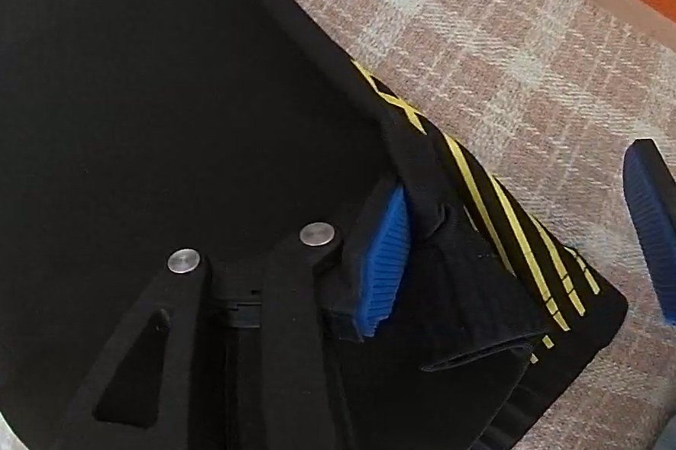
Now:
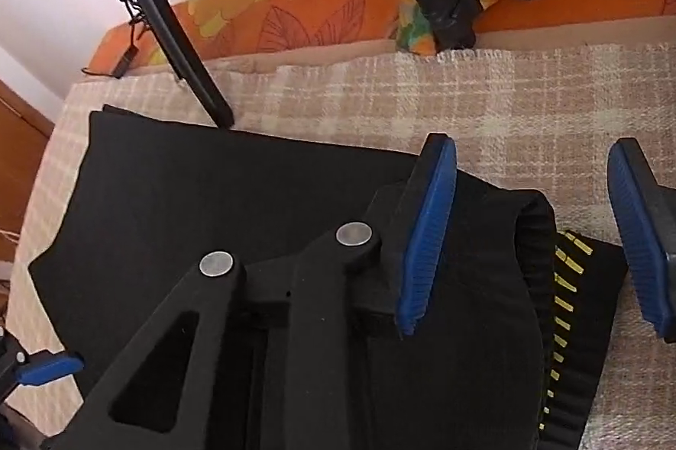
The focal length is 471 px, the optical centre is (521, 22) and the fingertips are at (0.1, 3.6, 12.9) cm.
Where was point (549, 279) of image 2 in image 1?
[542, 307]
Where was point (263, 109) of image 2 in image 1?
out of view
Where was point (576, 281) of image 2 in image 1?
[573, 321]
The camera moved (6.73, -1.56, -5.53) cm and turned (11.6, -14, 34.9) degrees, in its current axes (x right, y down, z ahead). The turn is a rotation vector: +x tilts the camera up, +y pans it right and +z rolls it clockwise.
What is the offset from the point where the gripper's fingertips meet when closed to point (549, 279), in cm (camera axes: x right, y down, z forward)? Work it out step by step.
Same point in image 1: (542, 307)
Lens distortion: significant, but it mostly cancels in the depth
Corrected for the turn = (542, 307) rotated by (-11.6, 14, -34.9) degrees = (907, 365)
Parallax in x = 907 - 549 = 358 px
Pixels from centre = 907 - 521 = 386 px
Depth = (focal length * move right - pixels from centre * move ahead) / parallax = (471 * 6.73 - 386 * (-5.53)) / 358 = (3169.83 - (-2134.58)) / 358 = 5304.41 / 358 = 14.8 cm
Right of the camera ~ 1.0 cm
Down from the camera ~ 9.1 cm
From the fingertips = (right, down, depth) - fingertips = (1.0, 9.1, 14.8) - (0.1, 3.6, 12.9) = (0.9, 5.5, 1.9) cm
Is that point where the fingertips would close? no
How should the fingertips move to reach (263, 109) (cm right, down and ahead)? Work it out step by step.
Same point in image 1: out of view, so can't triangulate
Estimated depth ~ 25.2 cm
Right of the camera ~ -15.8 cm
Down from the camera ~ 5.3 cm
From the fingertips = (right, down, depth) - fingertips = (-15.8, 5.3, 25.2) - (0.1, 3.6, 12.9) = (-15.9, 1.7, 12.3) cm
Is that point where the fingertips would close? no
